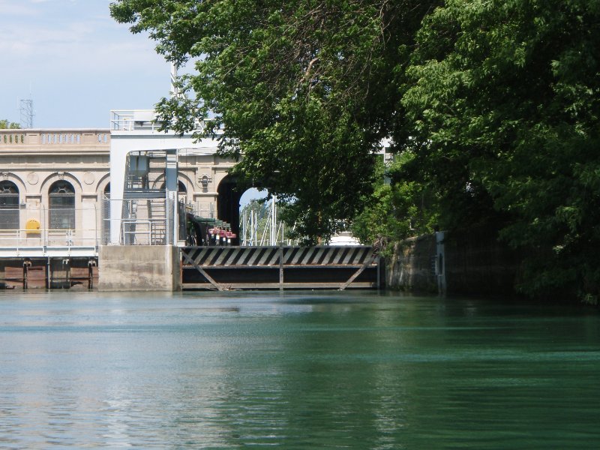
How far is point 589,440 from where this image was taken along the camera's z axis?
693 cm

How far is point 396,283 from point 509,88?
92.6 feet

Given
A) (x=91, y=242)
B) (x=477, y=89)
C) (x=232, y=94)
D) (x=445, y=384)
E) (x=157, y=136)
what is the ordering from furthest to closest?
1. (x=91, y=242)
2. (x=157, y=136)
3. (x=232, y=94)
4. (x=477, y=89)
5. (x=445, y=384)

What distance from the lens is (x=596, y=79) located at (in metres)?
18.6

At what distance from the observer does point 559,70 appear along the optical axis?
17828mm

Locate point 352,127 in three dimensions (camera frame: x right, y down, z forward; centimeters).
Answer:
(119, -220, 2628)

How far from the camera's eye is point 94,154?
7131 cm

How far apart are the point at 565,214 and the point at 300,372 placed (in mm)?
8188

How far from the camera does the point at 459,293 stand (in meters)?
37.2

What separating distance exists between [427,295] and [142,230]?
711 inches

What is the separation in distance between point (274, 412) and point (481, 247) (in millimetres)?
26325

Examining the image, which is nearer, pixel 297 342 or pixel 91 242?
pixel 297 342

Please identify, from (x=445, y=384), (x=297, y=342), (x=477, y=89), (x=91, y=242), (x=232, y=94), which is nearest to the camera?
(x=445, y=384)

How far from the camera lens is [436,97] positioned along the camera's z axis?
68.2ft

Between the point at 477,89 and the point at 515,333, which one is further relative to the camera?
the point at 477,89

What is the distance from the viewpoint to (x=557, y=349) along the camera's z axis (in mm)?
13305

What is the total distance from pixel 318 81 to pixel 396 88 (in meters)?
1.77

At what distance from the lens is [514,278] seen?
102ft

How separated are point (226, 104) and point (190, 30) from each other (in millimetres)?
4676

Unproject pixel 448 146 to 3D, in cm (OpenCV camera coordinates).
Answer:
(296, -157, 2333)

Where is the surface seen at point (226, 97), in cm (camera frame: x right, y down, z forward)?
(-164, -284, 2614)

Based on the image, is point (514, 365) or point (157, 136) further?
point (157, 136)

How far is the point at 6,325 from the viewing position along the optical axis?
20.6 metres
